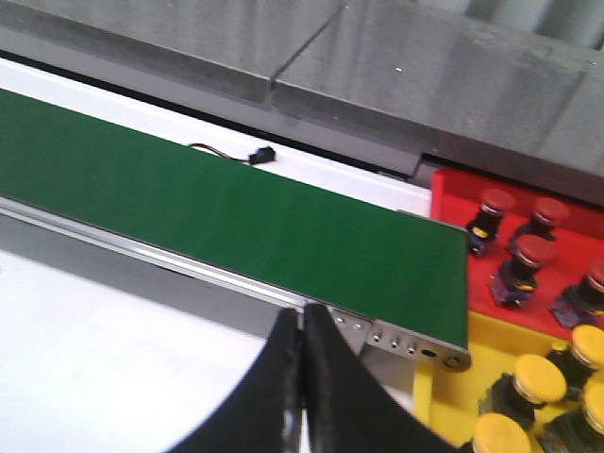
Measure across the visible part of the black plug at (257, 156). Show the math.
Physical size ≈ 3.8 cm
Edge pixels: (248, 159), (275, 152)
Size in the image = √((275 - 248)² + (159 - 152)²) = 28 px
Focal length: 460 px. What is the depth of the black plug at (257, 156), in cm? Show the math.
Distance = focal length × physical size / size in the image = 460 × 3.8 / 28 = 62.4 cm
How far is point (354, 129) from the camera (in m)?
0.627
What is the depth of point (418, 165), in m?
0.649
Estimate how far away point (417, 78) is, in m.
0.710
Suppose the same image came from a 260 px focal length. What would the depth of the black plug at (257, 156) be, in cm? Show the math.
Distance = focal length × physical size / size in the image = 260 × 3.8 / 28 = 35.3 cm
